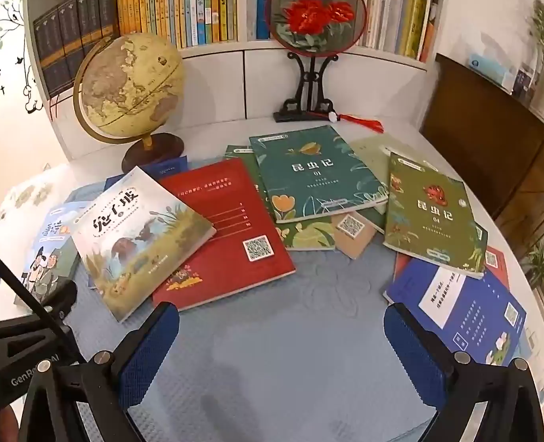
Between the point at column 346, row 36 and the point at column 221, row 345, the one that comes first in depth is the point at column 221, row 345.
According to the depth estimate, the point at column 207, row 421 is 170 mm from the camera.
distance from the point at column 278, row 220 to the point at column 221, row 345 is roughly 164 mm
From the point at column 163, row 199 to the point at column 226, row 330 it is 204 mm.
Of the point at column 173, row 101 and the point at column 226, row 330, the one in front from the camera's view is the point at column 226, row 330.
